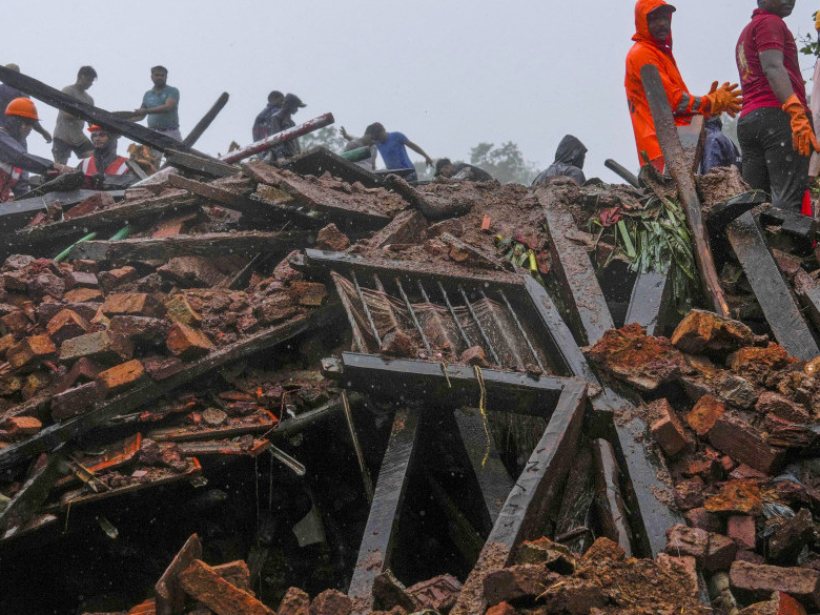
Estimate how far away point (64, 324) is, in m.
3.840
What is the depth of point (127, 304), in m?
4.000
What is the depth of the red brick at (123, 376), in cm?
352.0
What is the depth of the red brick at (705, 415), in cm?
307.6
